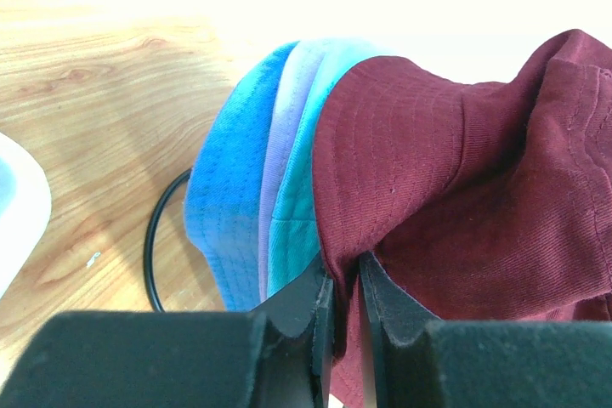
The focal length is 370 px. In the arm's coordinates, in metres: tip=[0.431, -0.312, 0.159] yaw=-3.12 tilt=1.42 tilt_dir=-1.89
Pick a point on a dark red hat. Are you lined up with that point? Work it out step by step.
Dark red hat: at (516, 187)
Spot straight below the gripper: (347, 253)
Error right in the image: about -0.005 m, after correcting for the viewing angle (in raw pixels, the point is right of the landing spot)
Error up in the image: about 0.017 m
Image right, in the arm's axes = (cos(yaw), sin(yaw)) = (cos(-3.12), sin(-3.12)) = (-1.000, -0.022)
Image up, in the arm's axes = (-sin(yaw), cos(yaw)) = (0.022, -1.000)
Move = error right * image right + error up * image up = -0.005 * (-1.000, -0.022) + 0.017 * (0.022, -1.000) = (0.005, -0.017) m
Target = tip + move = (0.431, -0.312) + (0.005, -0.017) = (0.436, -0.329) m
Distance to move = sqrt(0.005^2 + (-0.017)^2) = 0.018 m
Lined up (within 0.02 m)? 0.018 < 0.02, so yes
